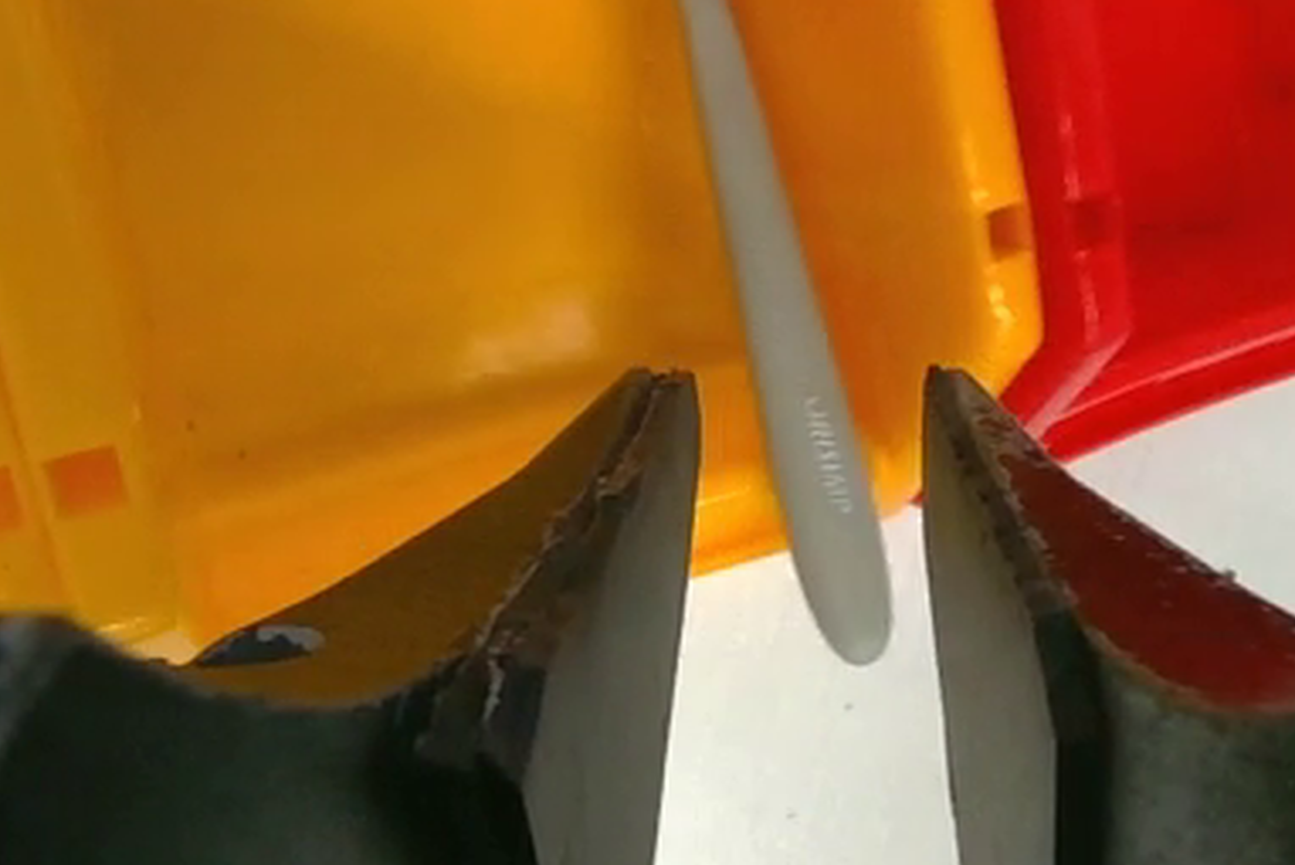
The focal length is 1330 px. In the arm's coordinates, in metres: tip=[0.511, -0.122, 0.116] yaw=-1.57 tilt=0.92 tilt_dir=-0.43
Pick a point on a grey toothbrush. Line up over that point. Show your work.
Grey toothbrush: pixel (818, 463)
Where the gripper would land: (564, 312)
Error right in the picture ≈ 0.024 m
Error up in the picture ≈ -0.018 m
Picture right, in the arm's axes = (cos(yaw), sin(yaw)) = (cos(-1.57), sin(-1.57)) = (0.001, -1.000)
Picture up, in the arm's axes = (-sin(yaw), cos(yaw)) = (1.000, 0.001)
Move = error right × picture right + error up × picture up = 0.024 × (0.001, -1.000) + (-0.018) × (1.000, 0.001) = (-0.018, -0.024) m
Target = tip + move = (0.511, -0.122) + (-0.018, -0.024) = (0.493, -0.146) m
Length of the move = √((-0.018)² + (-0.024)²) = 0.030 m
Lined up to begin with (within 0.02 m)? 0.030 ≥ 0.02, so no
